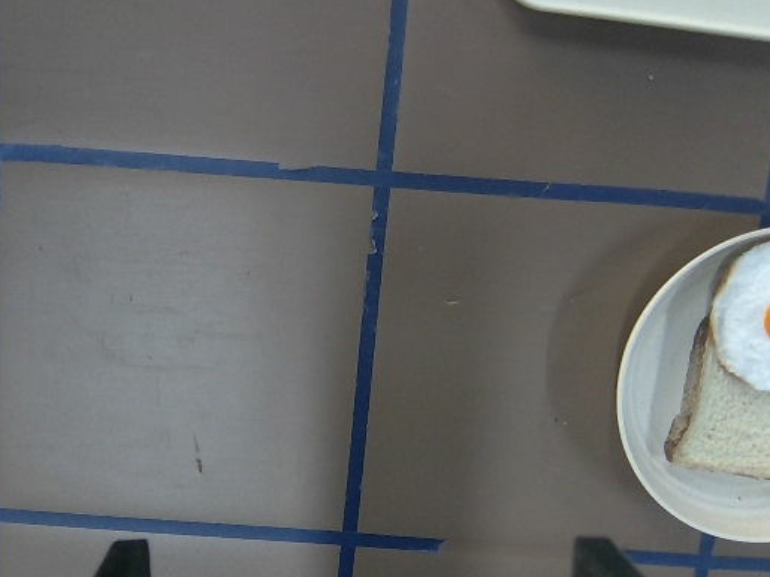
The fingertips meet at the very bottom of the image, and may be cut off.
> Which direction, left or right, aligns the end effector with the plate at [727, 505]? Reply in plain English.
Measured against the claw, the plate at [727, 505] lies right.
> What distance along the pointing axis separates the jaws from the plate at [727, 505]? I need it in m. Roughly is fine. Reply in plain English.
Along the tool axis, the plate at [727, 505] sits beyond the tool tip by 0.28m.
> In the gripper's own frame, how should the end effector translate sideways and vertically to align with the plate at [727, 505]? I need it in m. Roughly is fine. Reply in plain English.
The alignment correction needed for the plate at [727, 505] in gripper coordinates is 0.26m to the right and 0.10m down.
